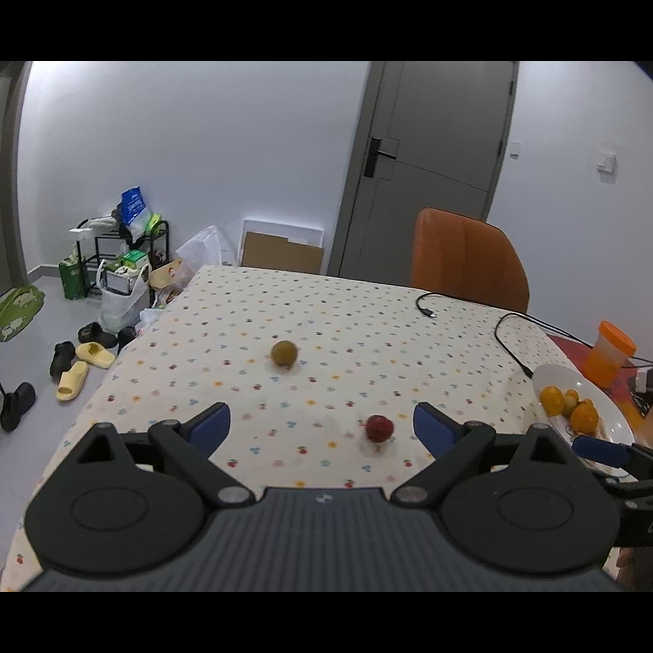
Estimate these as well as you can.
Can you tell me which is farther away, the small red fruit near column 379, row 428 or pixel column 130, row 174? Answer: pixel column 130, row 174
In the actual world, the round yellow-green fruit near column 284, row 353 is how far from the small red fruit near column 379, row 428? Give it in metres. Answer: 0.124
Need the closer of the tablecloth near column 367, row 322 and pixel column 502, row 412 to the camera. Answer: pixel column 502, row 412
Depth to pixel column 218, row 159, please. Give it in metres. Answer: 1.411
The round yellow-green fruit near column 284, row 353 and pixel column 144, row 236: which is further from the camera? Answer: pixel column 144, row 236
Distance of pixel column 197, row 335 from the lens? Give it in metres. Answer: 0.330
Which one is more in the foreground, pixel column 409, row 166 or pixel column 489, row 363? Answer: pixel column 489, row 363
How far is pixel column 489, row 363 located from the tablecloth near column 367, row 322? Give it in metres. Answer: 0.192
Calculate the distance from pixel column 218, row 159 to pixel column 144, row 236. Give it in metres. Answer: 0.607
